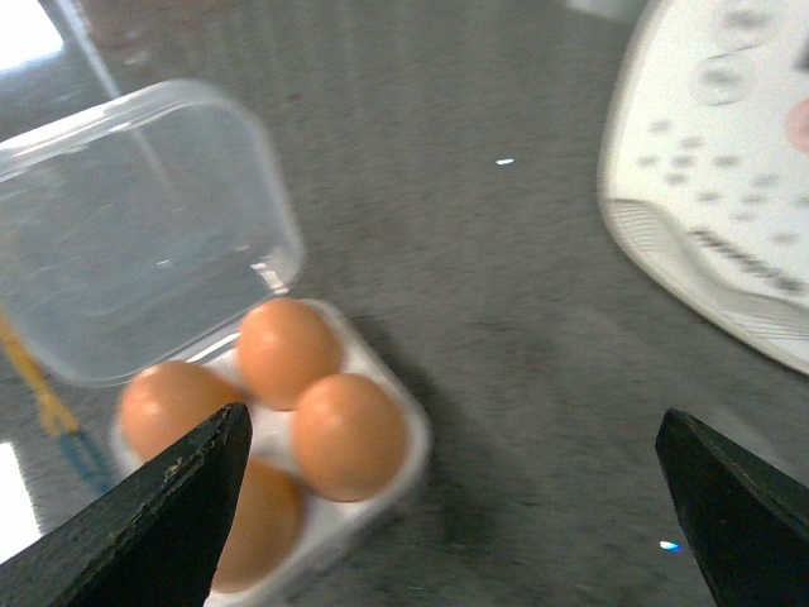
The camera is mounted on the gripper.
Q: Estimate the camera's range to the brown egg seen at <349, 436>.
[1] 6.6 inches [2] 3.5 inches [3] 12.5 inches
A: [1] 6.6 inches
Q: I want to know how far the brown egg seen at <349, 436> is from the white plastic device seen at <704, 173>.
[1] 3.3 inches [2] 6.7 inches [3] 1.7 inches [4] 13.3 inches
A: [2] 6.7 inches
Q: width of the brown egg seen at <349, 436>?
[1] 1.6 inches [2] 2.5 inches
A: [1] 1.6 inches
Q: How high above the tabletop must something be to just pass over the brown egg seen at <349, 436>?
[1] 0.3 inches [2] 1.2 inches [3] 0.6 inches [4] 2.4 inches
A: [4] 2.4 inches
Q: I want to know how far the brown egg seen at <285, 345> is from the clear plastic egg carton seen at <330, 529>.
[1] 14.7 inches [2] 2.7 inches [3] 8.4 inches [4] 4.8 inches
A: [2] 2.7 inches
